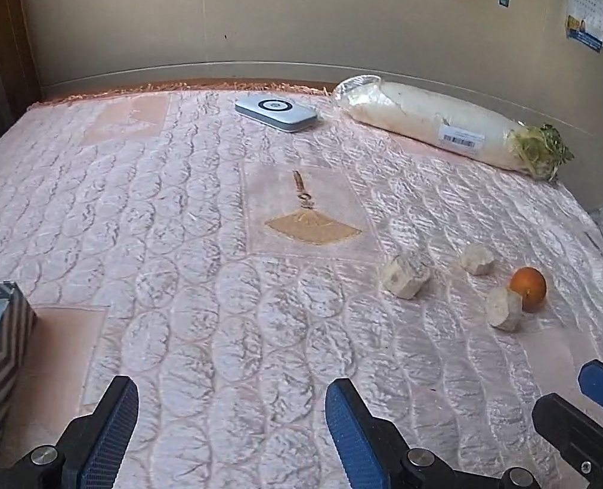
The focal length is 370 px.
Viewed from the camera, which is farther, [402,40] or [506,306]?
[402,40]

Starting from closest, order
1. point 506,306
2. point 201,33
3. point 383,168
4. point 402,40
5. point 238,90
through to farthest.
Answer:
point 506,306
point 383,168
point 238,90
point 201,33
point 402,40

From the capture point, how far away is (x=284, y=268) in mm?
257

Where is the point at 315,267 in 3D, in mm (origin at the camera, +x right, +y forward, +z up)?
(10, 264, -16)

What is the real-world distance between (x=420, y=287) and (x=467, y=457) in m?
0.126

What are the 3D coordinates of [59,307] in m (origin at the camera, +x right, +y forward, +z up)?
(-0.160, 0.204, -0.038)

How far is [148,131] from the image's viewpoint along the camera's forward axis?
39.9 cm

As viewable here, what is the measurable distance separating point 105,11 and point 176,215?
58.5 centimetres

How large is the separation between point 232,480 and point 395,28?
0.819 metres

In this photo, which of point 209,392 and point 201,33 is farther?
point 201,33

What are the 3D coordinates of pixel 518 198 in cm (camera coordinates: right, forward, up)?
(26.7, 39.2, 6.5)

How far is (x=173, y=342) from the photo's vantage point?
20.0cm

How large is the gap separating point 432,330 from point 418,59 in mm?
706

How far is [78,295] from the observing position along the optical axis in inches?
8.43

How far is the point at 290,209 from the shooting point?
310 millimetres

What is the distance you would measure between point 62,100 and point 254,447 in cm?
60.0

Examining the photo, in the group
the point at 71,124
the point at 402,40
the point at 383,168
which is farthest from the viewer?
the point at 402,40

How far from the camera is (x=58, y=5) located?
0.505m

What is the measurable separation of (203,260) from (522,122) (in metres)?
0.976

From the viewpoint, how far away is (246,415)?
0.574 feet

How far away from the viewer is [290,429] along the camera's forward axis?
0.568ft

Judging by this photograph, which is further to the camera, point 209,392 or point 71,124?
point 71,124

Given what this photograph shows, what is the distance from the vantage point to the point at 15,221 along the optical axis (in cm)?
26.3
